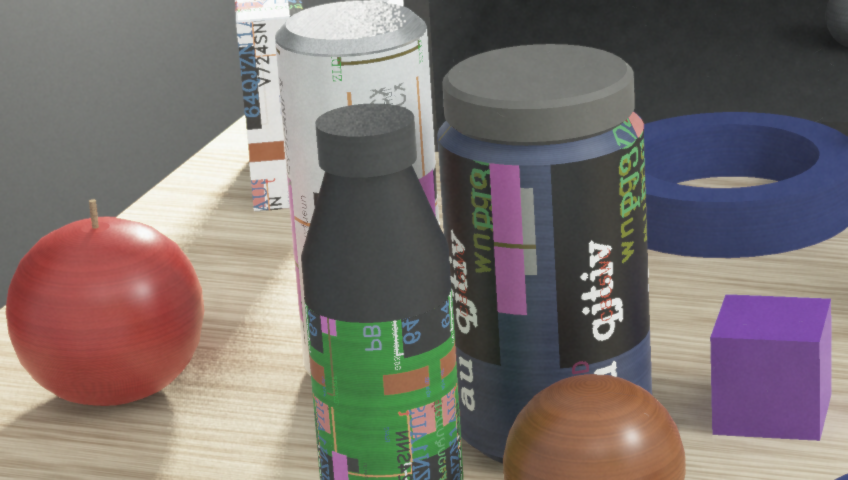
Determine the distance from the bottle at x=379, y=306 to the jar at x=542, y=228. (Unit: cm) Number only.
7.5
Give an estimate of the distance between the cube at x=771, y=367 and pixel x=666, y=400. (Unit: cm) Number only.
5.4
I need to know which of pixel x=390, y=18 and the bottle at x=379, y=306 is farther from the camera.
pixel x=390, y=18
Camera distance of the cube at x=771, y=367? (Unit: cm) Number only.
86.2
